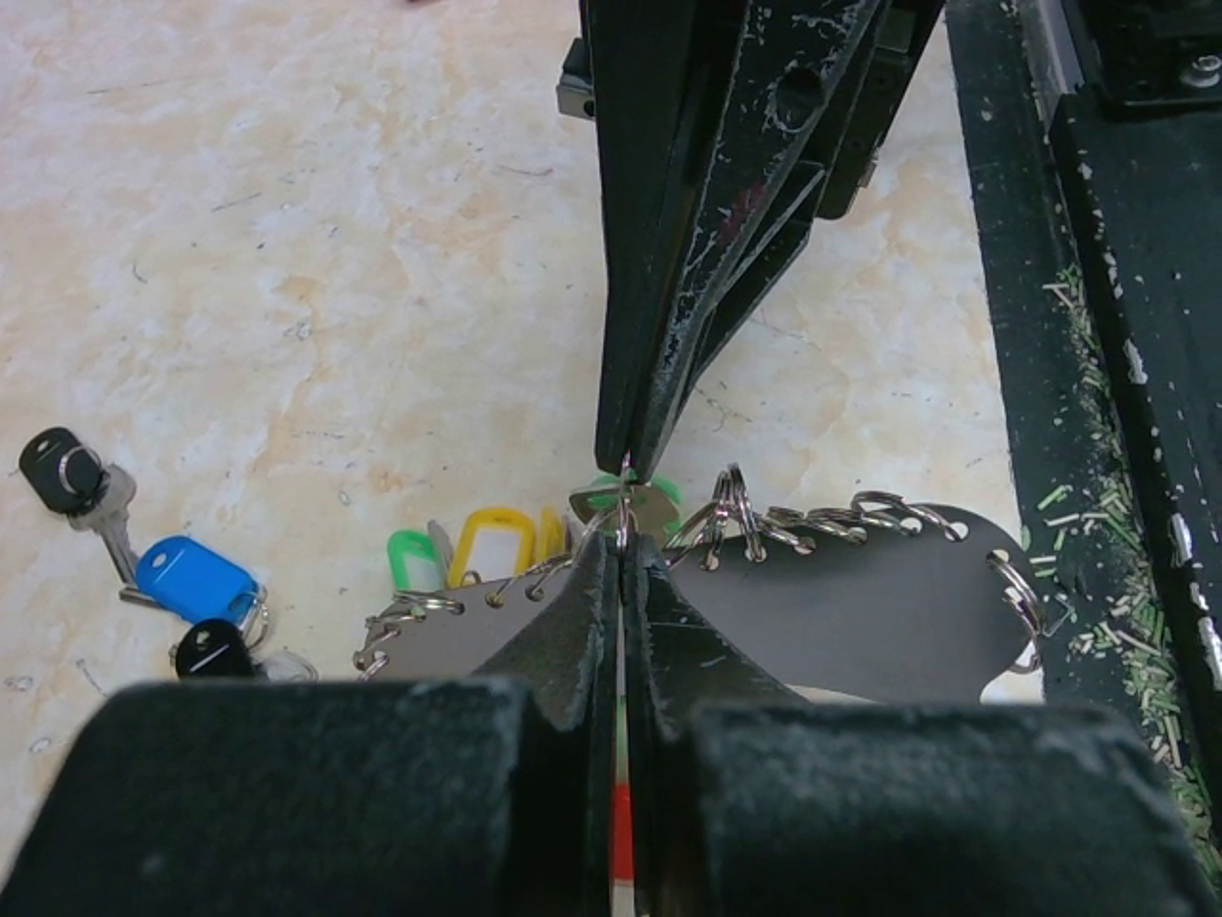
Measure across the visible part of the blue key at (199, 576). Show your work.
Actual span: about 2.2 cm
Endpoints: (177, 613), (214, 552)
Span in the image = sqrt((214 - 177)^2 + (613 - 552)^2) = 71 px
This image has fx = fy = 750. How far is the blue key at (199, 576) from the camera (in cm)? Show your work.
Distance = focal length * actual span / span in the image = 750 * 2.2 / 71 = 23.2 cm
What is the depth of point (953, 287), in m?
0.275
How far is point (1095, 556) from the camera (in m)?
0.232
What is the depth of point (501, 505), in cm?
25.0
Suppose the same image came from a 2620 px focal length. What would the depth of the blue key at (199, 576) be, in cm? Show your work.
Distance = focal length * actual span / span in the image = 2620 * 2.2 / 71 = 81.2 cm
